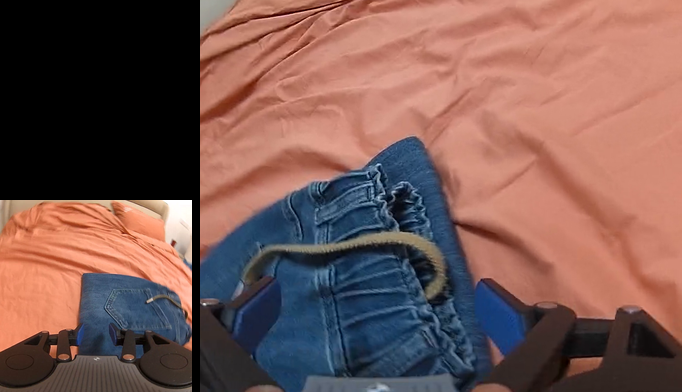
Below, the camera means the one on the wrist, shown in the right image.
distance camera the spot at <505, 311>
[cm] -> 11.1 cm
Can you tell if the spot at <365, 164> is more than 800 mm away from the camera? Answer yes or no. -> no
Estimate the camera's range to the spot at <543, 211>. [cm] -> 21.7 cm
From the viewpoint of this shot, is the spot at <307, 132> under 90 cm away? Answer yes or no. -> yes
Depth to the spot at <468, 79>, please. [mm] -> 342 mm
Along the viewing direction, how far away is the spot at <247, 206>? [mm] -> 440 mm
